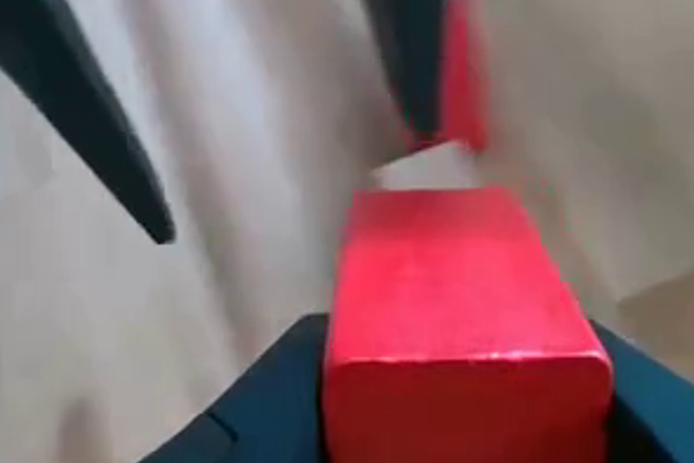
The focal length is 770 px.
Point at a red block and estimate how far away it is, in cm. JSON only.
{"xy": [471, 379], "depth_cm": 7.7}
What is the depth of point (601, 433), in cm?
8.0
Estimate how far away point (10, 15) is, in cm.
12.8
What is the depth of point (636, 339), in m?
0.260
